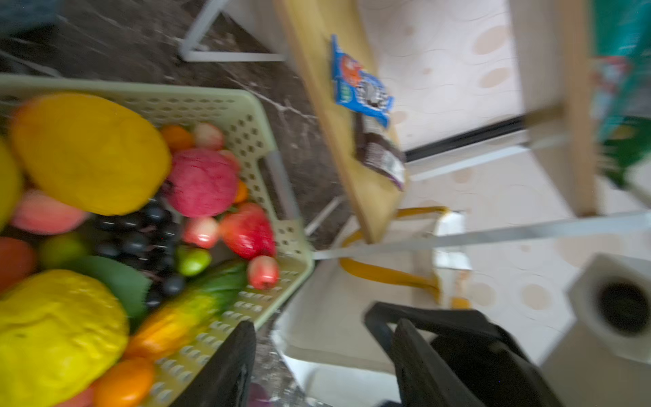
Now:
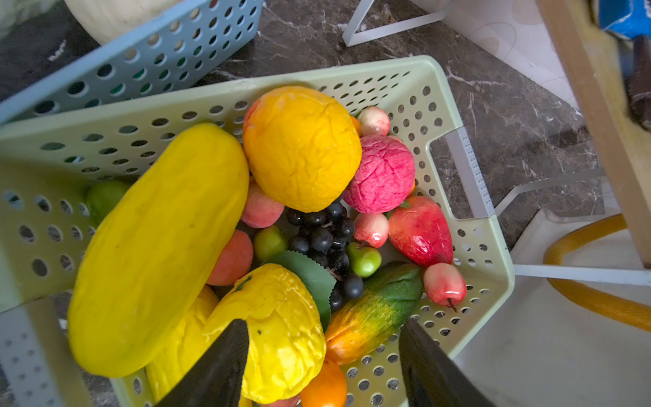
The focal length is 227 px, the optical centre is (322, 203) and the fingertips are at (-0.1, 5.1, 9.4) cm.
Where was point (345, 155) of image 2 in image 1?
[141, 164]
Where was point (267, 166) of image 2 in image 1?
[45, 168]
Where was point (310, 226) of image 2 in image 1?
[121, 230]
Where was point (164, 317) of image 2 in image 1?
out of view
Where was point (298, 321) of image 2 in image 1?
[84, 318]
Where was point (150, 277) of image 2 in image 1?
out of view
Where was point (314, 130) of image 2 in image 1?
[102, 139]
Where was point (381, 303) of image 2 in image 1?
[202, 295]
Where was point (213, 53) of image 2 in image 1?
out of view
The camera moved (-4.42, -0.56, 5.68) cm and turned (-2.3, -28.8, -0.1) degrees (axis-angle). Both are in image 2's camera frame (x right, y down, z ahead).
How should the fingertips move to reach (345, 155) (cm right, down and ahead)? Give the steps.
Same point in image 1: (141, 164)
Lens distortion: small
Without the rotation = (141, 164) rotated by (2.3, 28.8, 0.1) degrees = (282, 163)
Parallax in x = 282 - 345 = -63 px
Pixels from centre = 282 - 322 = -40 px
Depth = (focal length * move right - pixels from centre * move ahead) / parallax = (227 * (-4.42) - (-40) * 5.68) / (-63) = (-1003.34 - (-227.2)) / (-63) = -776.14 / (-63) = 12.3 cm
Right of the camera ≈ 1.2 cm
Down from the camera ≈ -2.4 cm
From the fingertips = (right, down, depth) - fingertips = (1.2, -2.4, 12.3) - (-0.1, 5.1, 9.4) = (1.3, -7.5, 2.9) cm
Is that point where the fingertips would close? no
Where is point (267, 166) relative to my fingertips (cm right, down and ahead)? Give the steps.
Same point in image 1: (45, 168)
Lens distortion: small
Without the rotation = (45, 168) rotated by (2.3, 28.8, 0.1) degrees = (230, 171)
Parallax in x = 230 - 267 = -37 px
Pixels from centre = 230 - 322 = -92 px
Depth = (focal length * move right - pixels from centre * move ahead) / parallax = (227 * (-4.42) - (-92) * 5.68) / (-37) = (-1003.34 - (-522.56)) / (-37) = -480.78 / (-37) = 13.0 cm
Right of the camera = (x - centre x) * depth / focal length = (267 - 322) * 13.0 / 227 = -3.1 cm
Down from the camera = (y - centre y) * depth / focal length = (166 - 203) * 13.0 / 227 = -2.1 cm
From the fingertips = (right, down, depth) - fingertips = (-3.1, -2.1, 13.0) - (-0.1, 5.1, 9.4) = (-3.0, -7.2, 3.6) cm
Is that point where the fingertips would close? no
